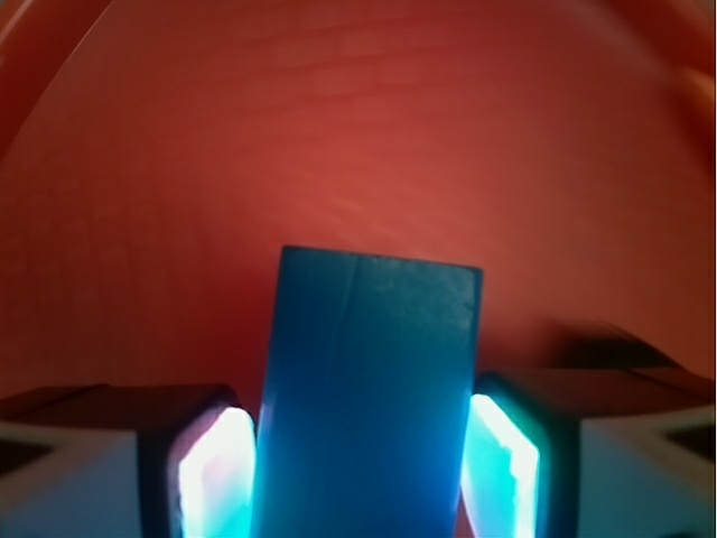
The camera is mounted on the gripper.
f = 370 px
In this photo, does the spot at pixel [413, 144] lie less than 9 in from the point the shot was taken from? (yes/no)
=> yes
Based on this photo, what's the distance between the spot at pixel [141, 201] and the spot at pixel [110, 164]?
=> 0.6 in
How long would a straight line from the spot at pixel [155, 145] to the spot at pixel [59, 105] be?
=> 1.5 in
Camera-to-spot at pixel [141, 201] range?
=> 4.5 in
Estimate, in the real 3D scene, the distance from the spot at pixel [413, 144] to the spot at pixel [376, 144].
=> 0.4 in
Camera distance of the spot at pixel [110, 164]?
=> 4.5 in
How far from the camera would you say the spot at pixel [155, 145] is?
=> 4.5 in
